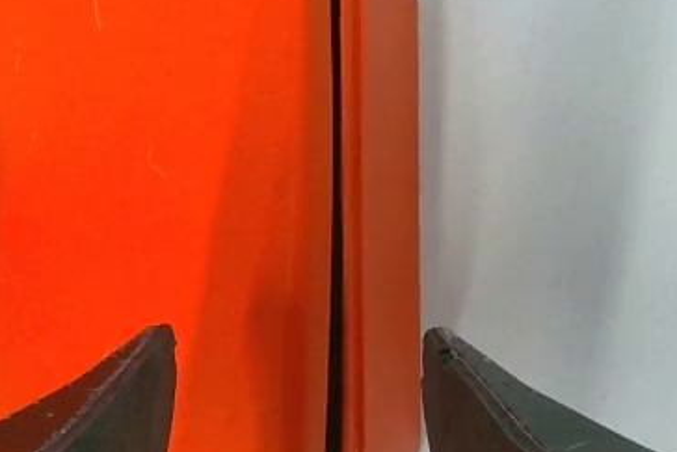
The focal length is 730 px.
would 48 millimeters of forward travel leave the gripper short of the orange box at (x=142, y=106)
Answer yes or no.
yes

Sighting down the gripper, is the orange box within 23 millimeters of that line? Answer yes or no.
no

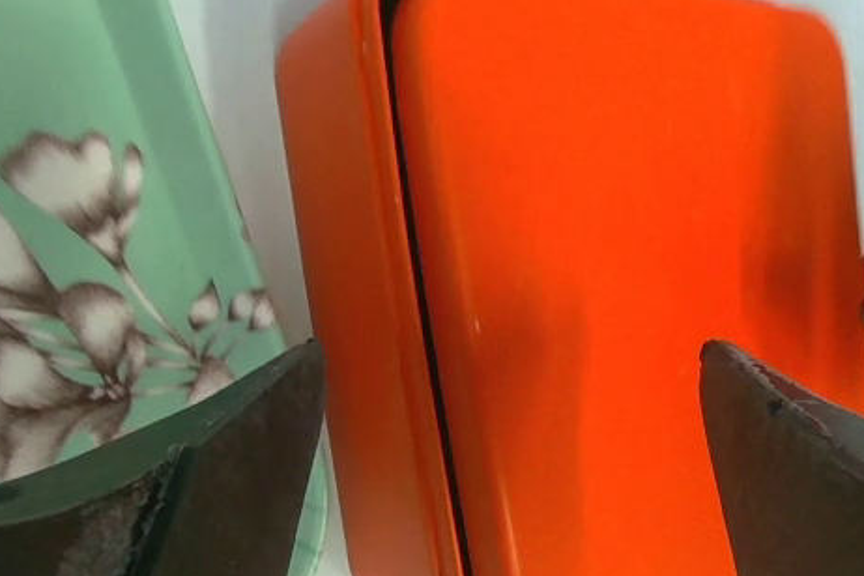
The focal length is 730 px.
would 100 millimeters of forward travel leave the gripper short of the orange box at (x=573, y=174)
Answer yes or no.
no

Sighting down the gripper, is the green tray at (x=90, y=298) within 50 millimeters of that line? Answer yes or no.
no

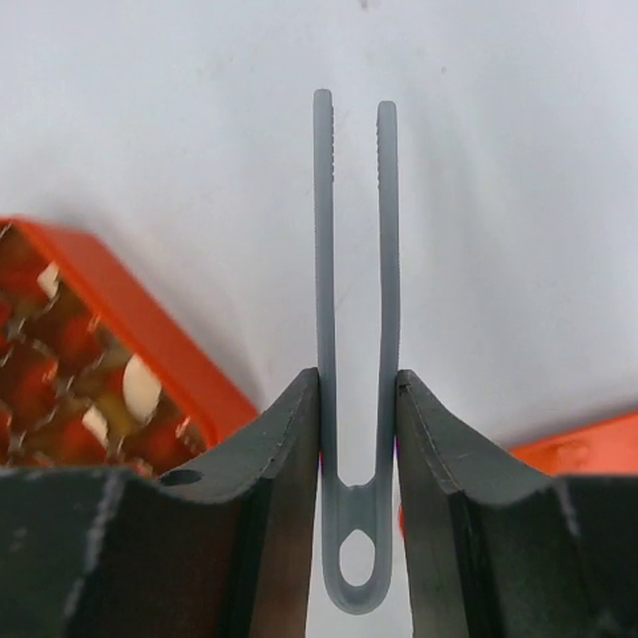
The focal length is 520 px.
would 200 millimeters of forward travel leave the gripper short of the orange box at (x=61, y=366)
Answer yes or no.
no

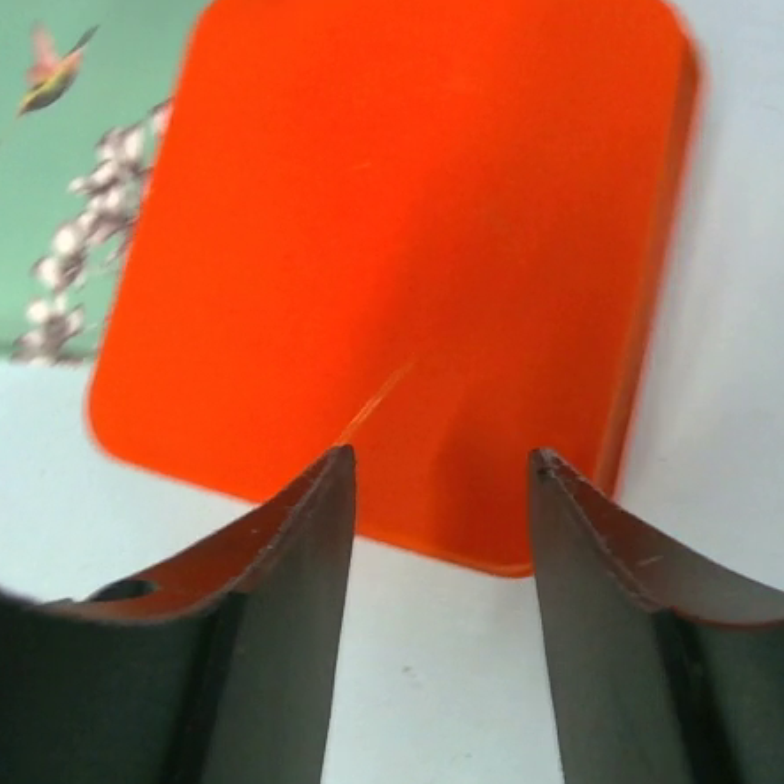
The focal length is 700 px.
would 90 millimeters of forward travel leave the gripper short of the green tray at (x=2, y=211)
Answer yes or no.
yes

